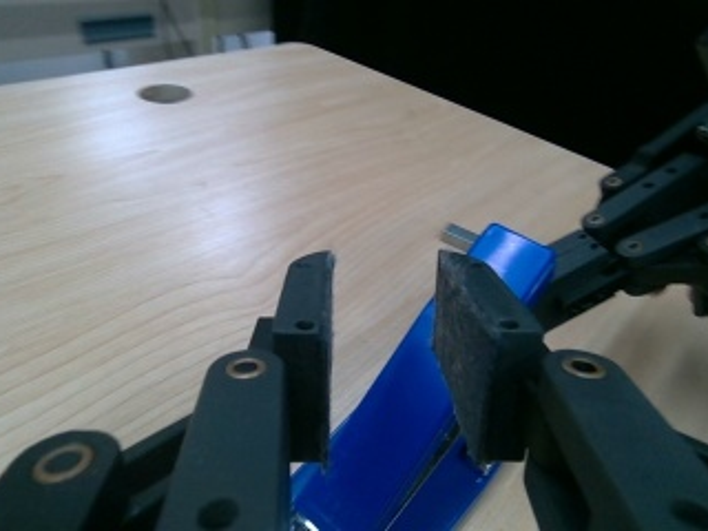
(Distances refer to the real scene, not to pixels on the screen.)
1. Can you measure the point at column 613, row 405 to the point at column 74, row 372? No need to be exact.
21 centimeters
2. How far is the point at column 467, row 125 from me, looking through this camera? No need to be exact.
48 centimeters
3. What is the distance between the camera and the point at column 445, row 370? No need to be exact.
10 centimeters
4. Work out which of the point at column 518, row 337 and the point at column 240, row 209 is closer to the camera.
the point at column 518, row 337
